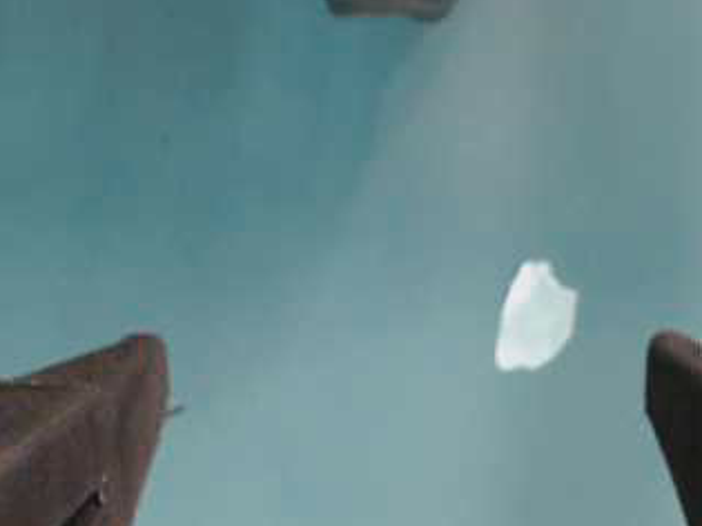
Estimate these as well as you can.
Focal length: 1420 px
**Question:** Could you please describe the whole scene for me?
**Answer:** The photo looks onto a smooth, blurry blue-green surface with a small whitish scrap lying on it. Dark brownish gripper parts come in from the left and right edges, and another dark object is partly visible at the top. The surface is otherwise mostly bare.

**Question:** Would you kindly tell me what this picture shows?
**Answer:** It shows a close, blurry view from a gripper's camera of a small pale piece of material on a teal surface.

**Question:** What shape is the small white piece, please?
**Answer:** Irregular, with a jagged top edge

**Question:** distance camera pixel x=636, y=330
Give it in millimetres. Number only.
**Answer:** 237

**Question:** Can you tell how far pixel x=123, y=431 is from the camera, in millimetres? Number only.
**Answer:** 148

